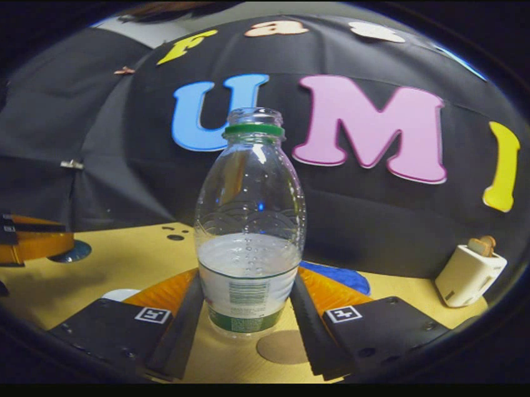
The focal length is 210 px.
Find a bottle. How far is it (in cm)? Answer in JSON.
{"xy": [252, 204], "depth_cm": 9.5}
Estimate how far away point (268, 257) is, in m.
0.099
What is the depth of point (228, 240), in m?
0.099
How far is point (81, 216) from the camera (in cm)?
66.8
